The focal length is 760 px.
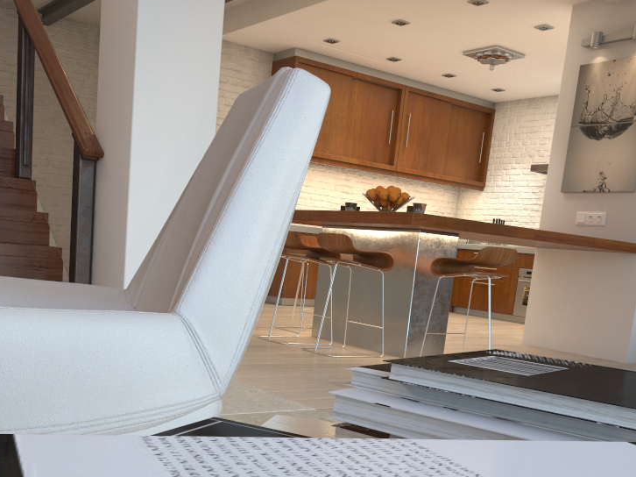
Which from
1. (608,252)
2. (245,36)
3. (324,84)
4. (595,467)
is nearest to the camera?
(595,467)

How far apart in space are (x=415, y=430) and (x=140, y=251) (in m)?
3.38

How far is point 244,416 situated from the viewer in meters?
2.86

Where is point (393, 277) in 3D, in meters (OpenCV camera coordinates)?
(0.51, 0.27, 5.23)

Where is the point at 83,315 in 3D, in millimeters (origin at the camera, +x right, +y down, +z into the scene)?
(-379, 121, 1218)

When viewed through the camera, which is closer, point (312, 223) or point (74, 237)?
point (74, 237)

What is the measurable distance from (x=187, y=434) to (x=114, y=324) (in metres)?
0.93

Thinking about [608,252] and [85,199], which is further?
[608,252]

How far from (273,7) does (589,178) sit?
11.3ft

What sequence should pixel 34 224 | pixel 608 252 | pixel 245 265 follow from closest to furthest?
1. pixel 245 265
2. pixel 34 224
3. pixel 608 252

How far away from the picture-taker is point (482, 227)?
495cm

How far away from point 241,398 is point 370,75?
6.95 m

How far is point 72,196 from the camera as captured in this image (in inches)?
158

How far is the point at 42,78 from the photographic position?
4549 millimetres

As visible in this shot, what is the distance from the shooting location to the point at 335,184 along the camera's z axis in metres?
9.95

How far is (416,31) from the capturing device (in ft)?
26.3

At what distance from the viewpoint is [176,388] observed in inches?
51.7

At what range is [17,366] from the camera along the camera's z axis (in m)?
1.12

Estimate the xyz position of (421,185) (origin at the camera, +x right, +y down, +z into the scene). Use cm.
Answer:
(140, -69, 1087)

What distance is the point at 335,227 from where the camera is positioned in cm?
576

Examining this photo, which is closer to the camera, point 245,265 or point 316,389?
point 245,265

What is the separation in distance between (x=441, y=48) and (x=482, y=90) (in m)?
1.96

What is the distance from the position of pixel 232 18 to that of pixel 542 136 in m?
4.25
